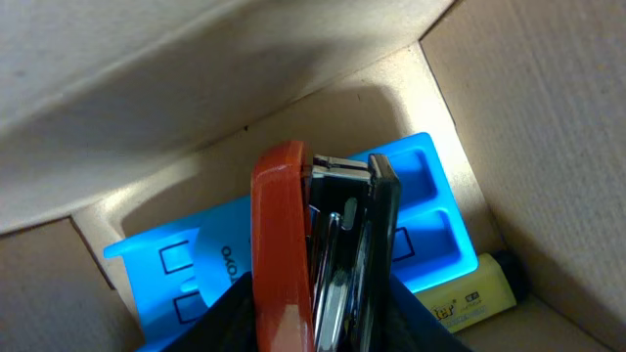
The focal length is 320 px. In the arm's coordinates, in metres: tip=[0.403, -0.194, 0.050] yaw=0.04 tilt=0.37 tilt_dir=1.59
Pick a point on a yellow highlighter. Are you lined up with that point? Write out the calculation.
Yellow highlighter: pixel (472, 297)
Where the gripper would land: (312, 288)
Gap right in the image ≈ 0.069 m
Gap up in the image ≈ -0.022 m
Image right, in the arm's axes = (cos(yaw), sin(yaw)) = (cos(0.04), sin(0.04)) = (0.999, 0.040)
Image up, in the arm's axes = (-sin(yaw), cos(yaw)) = (-0.040, 0.999)
Move = gap right × image right + gap up × image up = 0.069 × (0.999, 0.040) + (-0.022) × (-0.040, 0.999) = (0.070, -0.019) m
Target = tip + move = (0.403, -0.194) + (0.070, -0.019) = (0.473, -0.213) m
Length of the move = √(0.070² + (-0.019)²) = 0.073 m
Lined up (within 0.02 m)? 0.073 ≥ 0.02, so no
